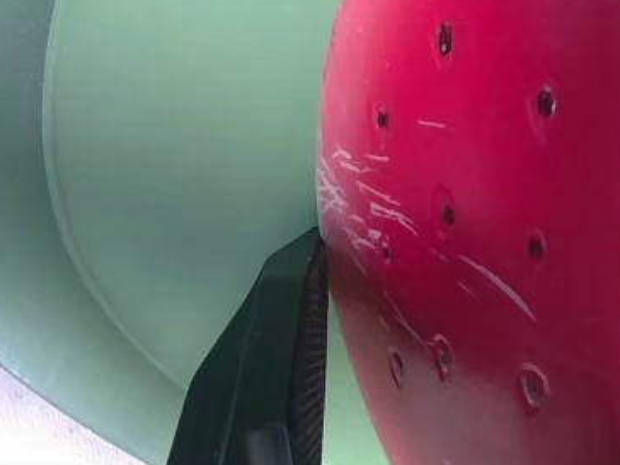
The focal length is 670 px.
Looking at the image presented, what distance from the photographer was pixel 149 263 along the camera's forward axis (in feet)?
0.453

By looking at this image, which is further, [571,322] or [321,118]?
[321,118]

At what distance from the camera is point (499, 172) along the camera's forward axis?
0.081 meters

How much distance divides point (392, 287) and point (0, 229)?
7.6 centimetres

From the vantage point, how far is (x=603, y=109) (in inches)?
2.65

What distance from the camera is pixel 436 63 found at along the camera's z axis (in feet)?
0.287

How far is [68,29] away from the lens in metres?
0.122

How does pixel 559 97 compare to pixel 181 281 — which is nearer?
pixel 559 97

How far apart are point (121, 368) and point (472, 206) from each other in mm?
90

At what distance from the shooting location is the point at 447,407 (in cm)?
10.2

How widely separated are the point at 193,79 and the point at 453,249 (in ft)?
0.204

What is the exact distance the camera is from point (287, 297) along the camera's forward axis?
0.334ft

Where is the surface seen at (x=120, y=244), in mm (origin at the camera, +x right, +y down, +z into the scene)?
(-36, 2, 136)

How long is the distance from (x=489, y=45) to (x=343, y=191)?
40 millimetres

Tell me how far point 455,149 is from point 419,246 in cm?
1.7

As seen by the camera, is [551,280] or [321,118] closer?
[551,280]

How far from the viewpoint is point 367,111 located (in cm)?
10.3

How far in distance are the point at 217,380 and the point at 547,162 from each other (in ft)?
0.161

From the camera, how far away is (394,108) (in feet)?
0.318

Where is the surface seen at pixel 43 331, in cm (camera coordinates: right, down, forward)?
(-5.2, 2.0, 14.1)

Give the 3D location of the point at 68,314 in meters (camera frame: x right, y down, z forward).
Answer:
(-0.047, 0.016, 0.140)
